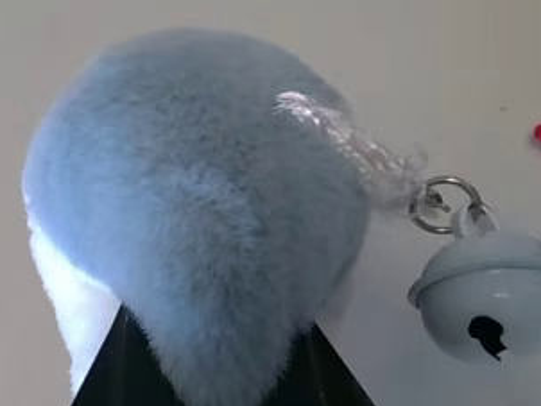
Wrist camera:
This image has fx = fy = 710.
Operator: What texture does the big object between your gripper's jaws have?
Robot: Soft, fluffy and furry
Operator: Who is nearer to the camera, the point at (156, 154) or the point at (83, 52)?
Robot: the point at (156, 154)
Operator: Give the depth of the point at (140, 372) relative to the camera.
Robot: 9.1 centimeters
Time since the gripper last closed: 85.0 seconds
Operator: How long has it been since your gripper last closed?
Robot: It has been 85.0 seconds since my gripper last closed.
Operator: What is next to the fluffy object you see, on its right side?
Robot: A pale round bell with a metal ring is next to it.
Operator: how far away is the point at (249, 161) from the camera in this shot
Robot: 10.5 centimeters
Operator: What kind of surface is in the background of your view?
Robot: A plain, off-white surface
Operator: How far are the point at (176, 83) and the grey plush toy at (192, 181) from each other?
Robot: 1.9 centimeters
